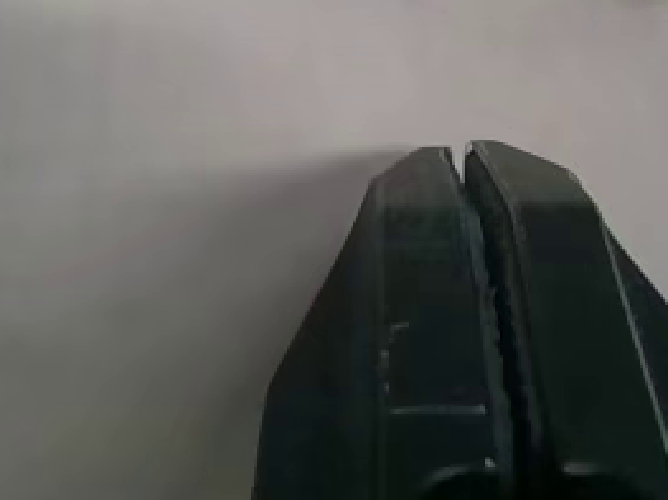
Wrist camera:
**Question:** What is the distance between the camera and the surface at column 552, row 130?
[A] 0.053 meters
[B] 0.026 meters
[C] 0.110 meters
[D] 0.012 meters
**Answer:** [C] 0.110 meters

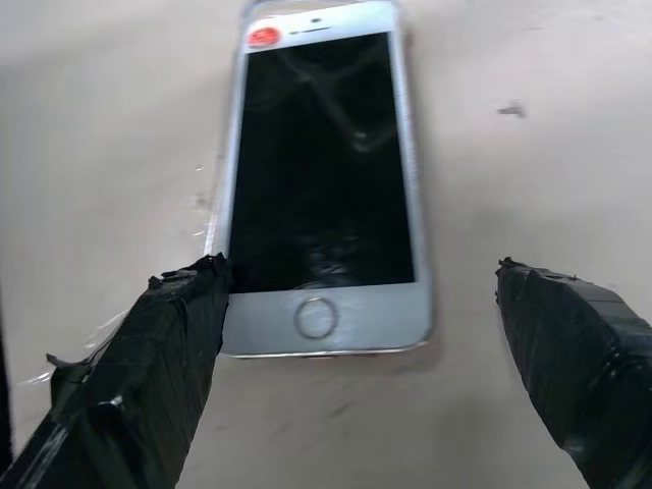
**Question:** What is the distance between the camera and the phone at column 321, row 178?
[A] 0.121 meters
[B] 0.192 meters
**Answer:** [A] 0.121 meters

